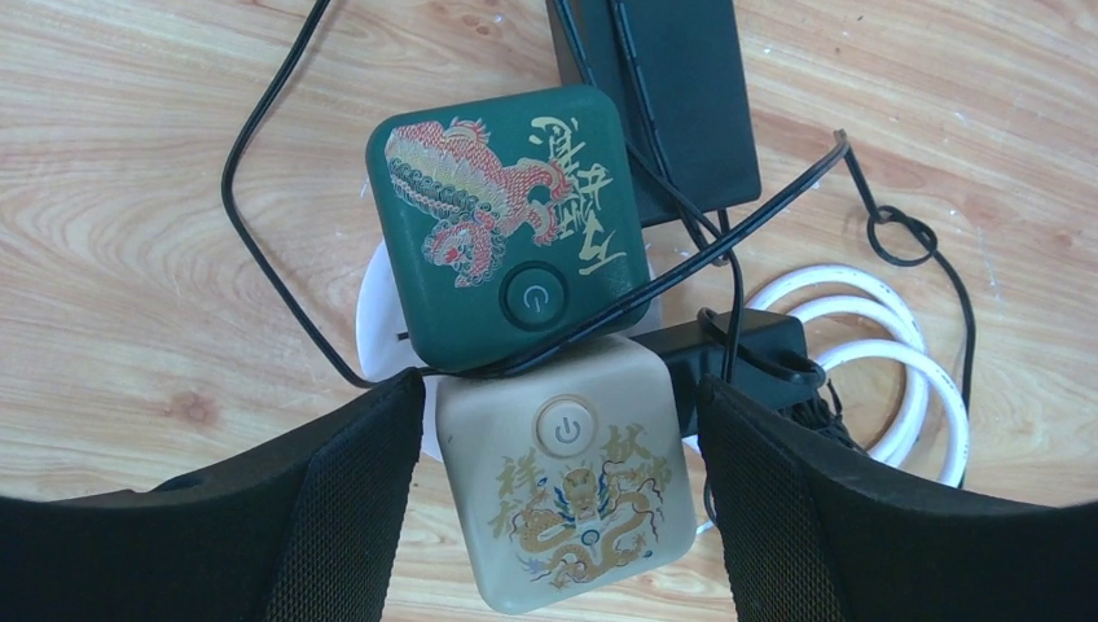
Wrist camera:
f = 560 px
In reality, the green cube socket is 5.5cm wide.
